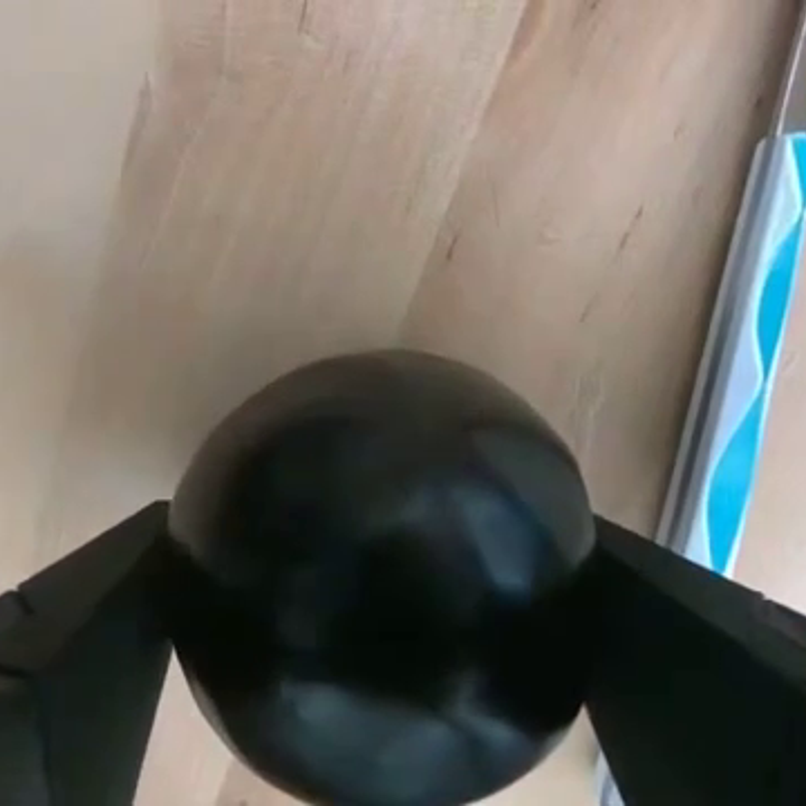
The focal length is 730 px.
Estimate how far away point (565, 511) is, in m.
0.083
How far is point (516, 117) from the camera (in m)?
0.100
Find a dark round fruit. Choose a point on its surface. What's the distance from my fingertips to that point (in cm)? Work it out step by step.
Where the fingertips would meet: pixel (380, 532), depth ≈ 10.9 cm
Dark round fruit: pixel (383, 522), depth ≈ 7.7 cm
Ahead = object depth − fingertip depth = 7.7 − 10.9 = -3.2 cm
Right of the fingertips ≈ -0.3 cm
Down from the fingertips ≈ -0.6 cm
Straight-line distance = √(ahead² + right² + down²) = √((-3.2)² + (-0.3)² + (-0.6)²) = 3.3 cm
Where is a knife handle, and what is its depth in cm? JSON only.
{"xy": [710, 489], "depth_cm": 11.1}
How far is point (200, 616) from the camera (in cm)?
8.5
